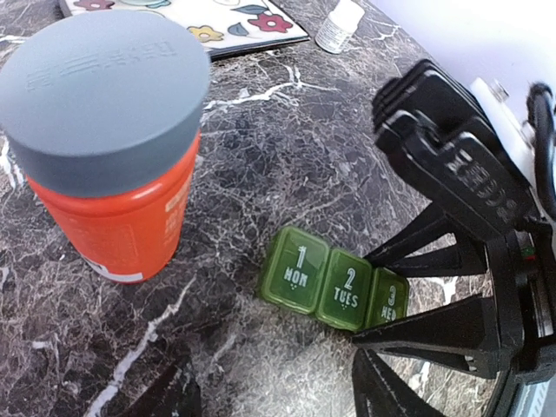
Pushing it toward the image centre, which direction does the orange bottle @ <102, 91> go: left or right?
right
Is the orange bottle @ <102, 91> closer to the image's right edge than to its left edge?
no
